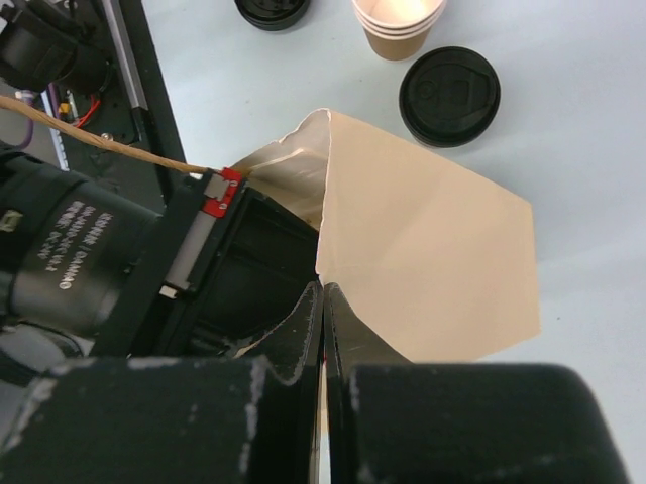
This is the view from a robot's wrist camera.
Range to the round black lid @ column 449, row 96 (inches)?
Approximately 13.6 in
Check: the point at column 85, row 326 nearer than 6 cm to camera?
No
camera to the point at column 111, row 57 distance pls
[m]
Approximately 0.496 m
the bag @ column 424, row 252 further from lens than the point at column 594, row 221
No
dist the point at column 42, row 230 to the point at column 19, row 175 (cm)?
Approximately 2.3 cm
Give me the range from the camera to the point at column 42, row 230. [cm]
Approximately 13.7 cm
